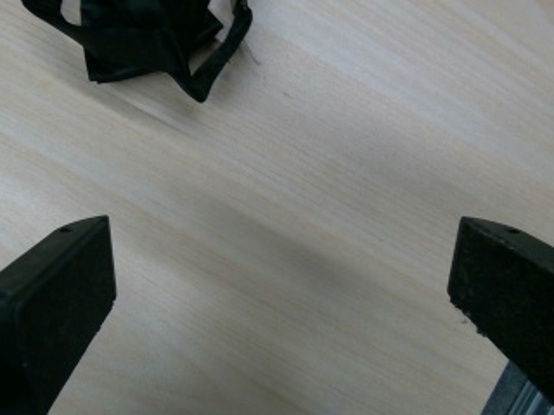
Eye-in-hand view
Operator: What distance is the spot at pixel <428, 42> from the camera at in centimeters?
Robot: Somewhere near 14.7 centimetres.
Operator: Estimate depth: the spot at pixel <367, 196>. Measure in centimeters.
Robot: 14.5 centimetres or so.
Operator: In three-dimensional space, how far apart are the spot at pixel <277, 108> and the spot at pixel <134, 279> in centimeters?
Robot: It's about 8.4 centimetres.
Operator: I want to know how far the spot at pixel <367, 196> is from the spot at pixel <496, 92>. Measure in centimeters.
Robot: Somewhere around 6.4 centimetres.
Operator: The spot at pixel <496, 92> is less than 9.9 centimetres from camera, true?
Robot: Nope.
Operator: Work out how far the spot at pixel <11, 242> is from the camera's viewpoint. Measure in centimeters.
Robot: About 13.2 centimetres from the camera.
